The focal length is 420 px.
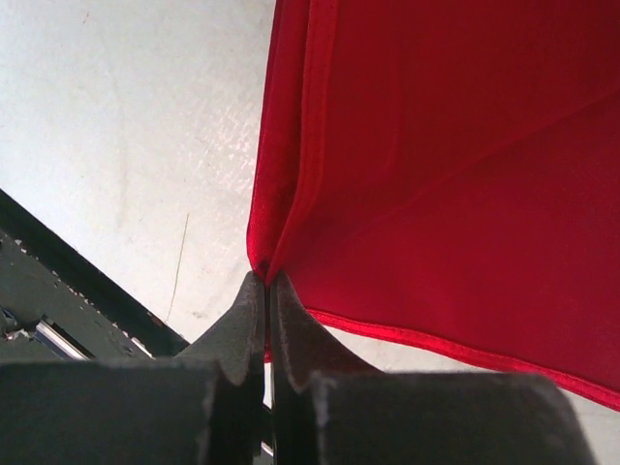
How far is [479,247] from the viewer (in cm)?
16.7

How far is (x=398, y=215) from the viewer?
169 millimetres

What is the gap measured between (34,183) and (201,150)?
110mm

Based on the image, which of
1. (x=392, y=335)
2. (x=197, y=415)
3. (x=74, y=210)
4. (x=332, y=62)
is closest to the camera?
(x=197, y=415)

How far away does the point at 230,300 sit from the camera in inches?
8.63

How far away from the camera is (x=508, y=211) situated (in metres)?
0.16

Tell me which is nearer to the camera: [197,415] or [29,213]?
[197,415]

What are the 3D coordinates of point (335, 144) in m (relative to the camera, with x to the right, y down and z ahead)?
(0.009, -0.031, 0.148)

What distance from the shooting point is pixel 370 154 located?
0.15 m

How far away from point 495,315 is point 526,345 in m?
0.02

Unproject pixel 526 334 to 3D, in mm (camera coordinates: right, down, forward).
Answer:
(90, 43, 182)

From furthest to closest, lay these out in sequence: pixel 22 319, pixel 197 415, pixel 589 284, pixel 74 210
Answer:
pixel 22 319 → pixel 74 210 → pixel 589 284 → pixel 197 415

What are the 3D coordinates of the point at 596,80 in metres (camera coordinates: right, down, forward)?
(0.088, -0.047, 0.137)

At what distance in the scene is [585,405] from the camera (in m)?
0.19

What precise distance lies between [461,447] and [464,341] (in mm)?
169

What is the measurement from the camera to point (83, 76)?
0.18m

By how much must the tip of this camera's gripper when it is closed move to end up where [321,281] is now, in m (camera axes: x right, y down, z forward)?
(0.019, 0.003, 0.026)

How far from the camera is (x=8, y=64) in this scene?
0.629ft

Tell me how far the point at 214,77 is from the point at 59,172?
10.8 centimetres

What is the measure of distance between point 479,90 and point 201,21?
0.11 m

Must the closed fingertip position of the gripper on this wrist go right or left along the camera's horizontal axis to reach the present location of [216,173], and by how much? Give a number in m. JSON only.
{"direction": "left", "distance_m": 0.028}

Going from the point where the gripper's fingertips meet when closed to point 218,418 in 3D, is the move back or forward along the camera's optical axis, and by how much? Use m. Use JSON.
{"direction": "back", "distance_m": 0.112}

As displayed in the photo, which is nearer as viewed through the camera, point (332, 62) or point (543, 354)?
point (332, 62)

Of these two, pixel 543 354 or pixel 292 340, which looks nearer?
pixel 292 340

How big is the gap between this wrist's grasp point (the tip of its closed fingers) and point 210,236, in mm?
68

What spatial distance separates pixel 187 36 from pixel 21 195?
14.3 centimetres

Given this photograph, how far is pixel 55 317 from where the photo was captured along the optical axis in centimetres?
26.0
